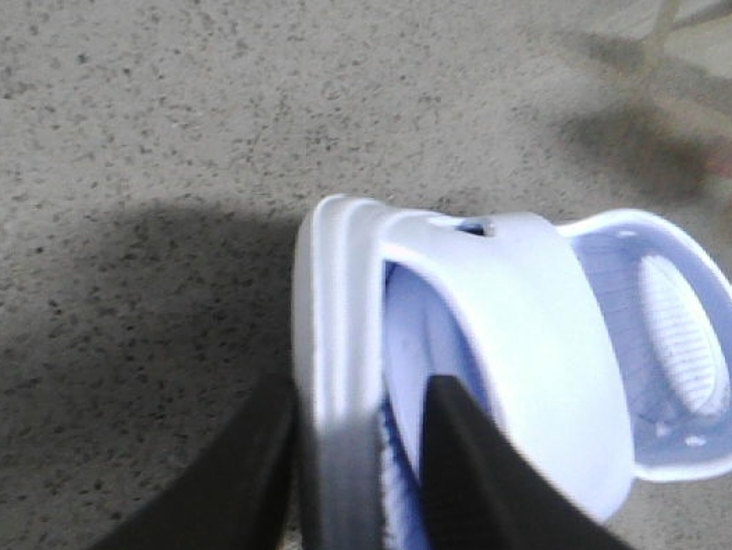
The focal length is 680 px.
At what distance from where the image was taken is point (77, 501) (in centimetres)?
18.2

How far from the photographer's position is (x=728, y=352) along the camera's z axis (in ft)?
0.922

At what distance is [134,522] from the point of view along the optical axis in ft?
0.235

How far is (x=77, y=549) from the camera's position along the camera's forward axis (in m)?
0.180

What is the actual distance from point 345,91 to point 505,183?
0.113 meters

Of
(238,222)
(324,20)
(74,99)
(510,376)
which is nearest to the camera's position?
(510,376)

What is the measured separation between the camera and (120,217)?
20.9 centimetres

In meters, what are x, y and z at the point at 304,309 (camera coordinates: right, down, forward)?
(-0.011, 0.006, 0.118)

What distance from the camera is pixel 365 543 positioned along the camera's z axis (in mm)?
111

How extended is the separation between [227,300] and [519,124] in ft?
0.758

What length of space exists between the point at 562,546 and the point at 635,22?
22.95 inches

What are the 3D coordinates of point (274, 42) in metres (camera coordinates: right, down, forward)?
(-0.037, -0.094, 0.272)

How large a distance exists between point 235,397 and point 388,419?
0.279 feet

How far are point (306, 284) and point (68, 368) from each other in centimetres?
10.1

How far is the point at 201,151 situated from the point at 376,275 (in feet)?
0.445

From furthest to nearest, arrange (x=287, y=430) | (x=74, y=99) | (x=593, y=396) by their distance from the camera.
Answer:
(x=74, y=99), (x=593, y=396), (x=287, y=430)

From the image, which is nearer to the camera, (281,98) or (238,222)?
(238,222)

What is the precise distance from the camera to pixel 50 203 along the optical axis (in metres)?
0.196

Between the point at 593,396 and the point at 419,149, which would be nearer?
the point at 593,396

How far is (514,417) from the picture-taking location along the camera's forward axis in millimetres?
155

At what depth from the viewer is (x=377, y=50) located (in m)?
0.317

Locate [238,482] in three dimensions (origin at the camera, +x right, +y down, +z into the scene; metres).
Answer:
(-0.014, 0.023, 0.080)

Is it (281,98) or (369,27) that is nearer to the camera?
(281,98)
